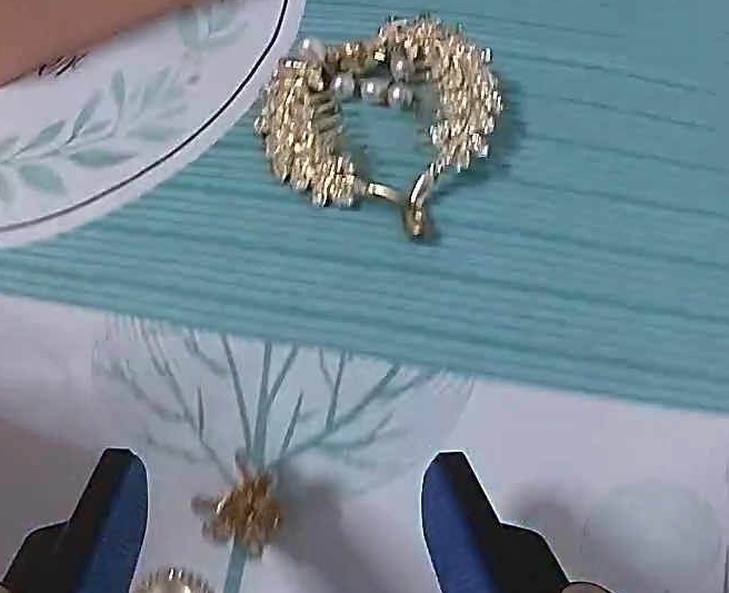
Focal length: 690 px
How big is the depth gap between the surface at [401, 160] and the surface at [341, 580], in centimeters? No need to be exact.
Approx. 5 centimetres.
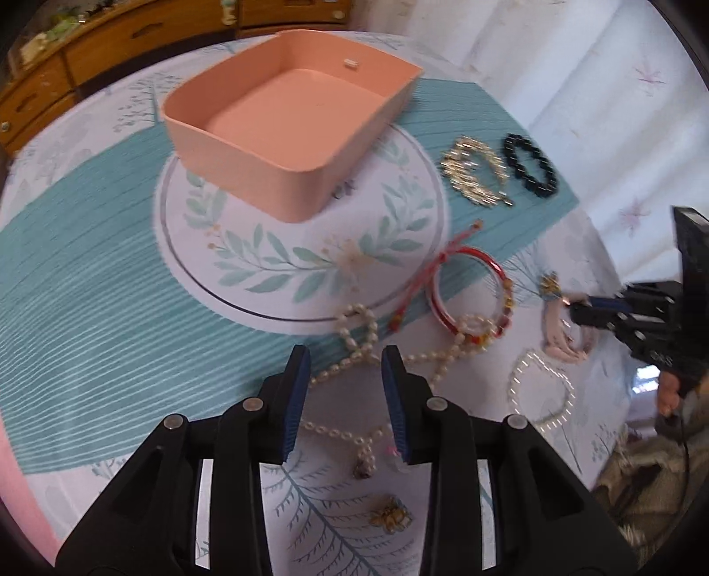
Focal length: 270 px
How big is the depth gap between the surface at [503, 306] and the surface at [385, 420], in centimeters? No need to be exact.
Approx. 4 centimetres.
